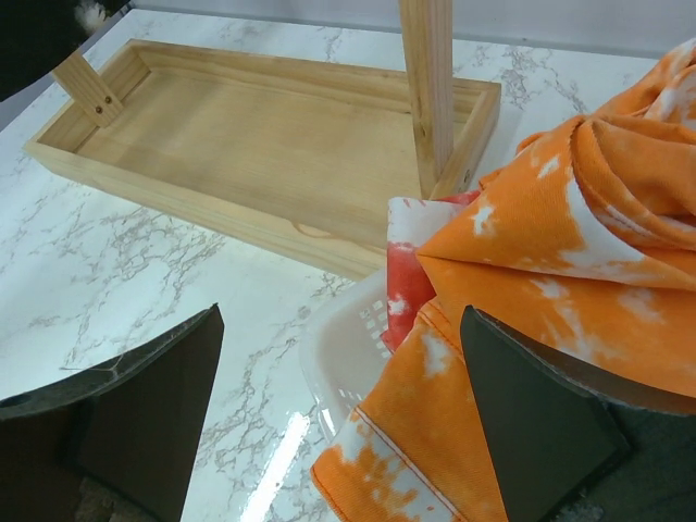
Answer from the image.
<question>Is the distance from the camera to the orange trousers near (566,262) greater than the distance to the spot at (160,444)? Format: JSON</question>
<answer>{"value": true}</answer>
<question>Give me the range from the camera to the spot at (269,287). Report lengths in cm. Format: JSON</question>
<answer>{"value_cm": 43.0}</answer>
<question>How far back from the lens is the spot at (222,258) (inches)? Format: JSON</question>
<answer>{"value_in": 18.3}</answer>
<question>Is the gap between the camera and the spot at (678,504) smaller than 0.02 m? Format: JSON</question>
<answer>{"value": false}</answer>
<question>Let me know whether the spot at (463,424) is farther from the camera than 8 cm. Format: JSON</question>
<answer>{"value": true}</answer>
